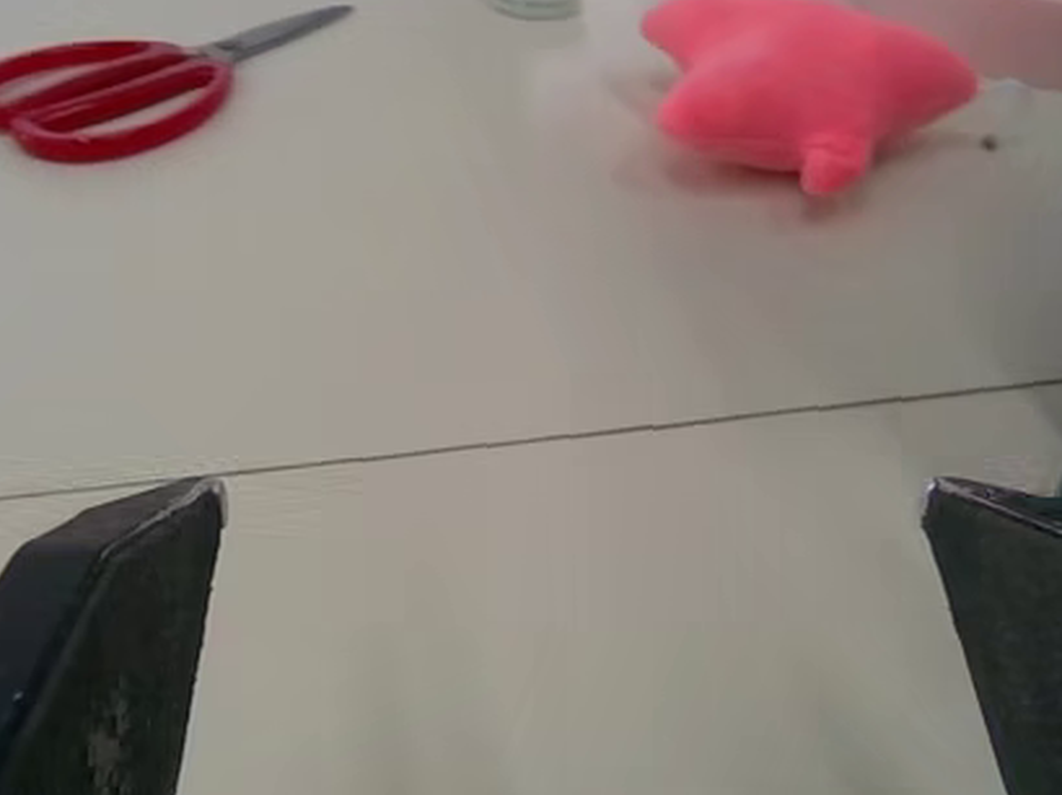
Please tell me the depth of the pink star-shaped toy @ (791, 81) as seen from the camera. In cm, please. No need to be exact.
It's about 32 cm away.
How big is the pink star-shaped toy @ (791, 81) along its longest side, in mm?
101 mm or so.
